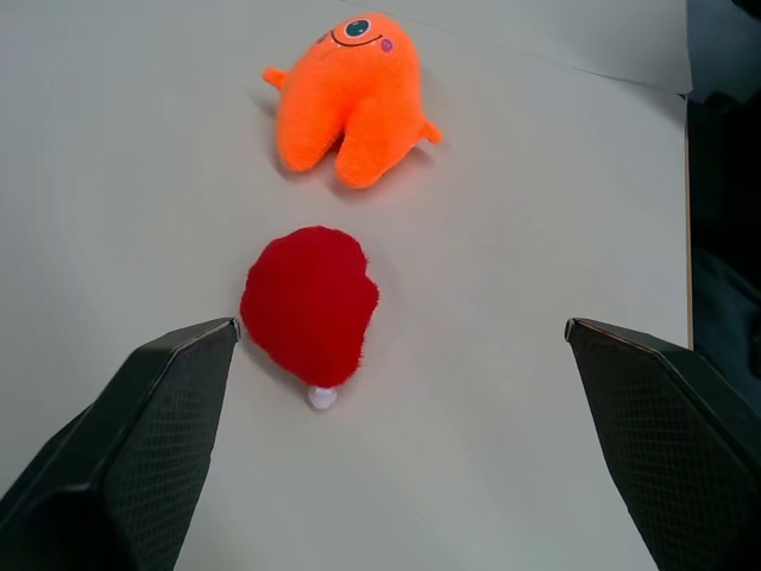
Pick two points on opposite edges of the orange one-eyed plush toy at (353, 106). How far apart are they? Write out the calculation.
Real size ≈ 9.9 cm
Edge pixels: (279, 153), (419, 65)
Size in pixels = √((419 − 279)² + (153 − 65)²) = 165 px
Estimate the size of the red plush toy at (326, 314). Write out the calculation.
Real size ≈ 7.0 cm
Edge pixels: (265, 249), (362, 353)
Size in pixels = √((362 − 265)² + (353 − 249)²) = 142 px
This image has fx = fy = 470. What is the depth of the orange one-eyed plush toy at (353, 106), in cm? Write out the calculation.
Depth = focal length × real size ÷ size in pixels = 470 × 9.9 ÷ 165 = 28.2 cm
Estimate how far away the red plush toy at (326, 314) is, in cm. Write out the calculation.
Depth = focal length × real size ÷ size in pixels = 470 × 7.0 ÷ 142 = 23.2 cm
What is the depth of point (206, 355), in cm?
8.6
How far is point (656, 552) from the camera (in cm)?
7.3
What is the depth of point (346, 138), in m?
0.283
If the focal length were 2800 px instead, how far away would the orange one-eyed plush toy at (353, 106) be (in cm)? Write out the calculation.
Depth = focal length × real size ÷ size in pixels = 2800 × 9.9 ÷ 165 = 168.0 cm
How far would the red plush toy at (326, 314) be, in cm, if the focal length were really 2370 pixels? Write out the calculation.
Depth = focal length × real size ÷ size in pixels = 2370 × 7.0 ÷ 142 = 116.8 cm
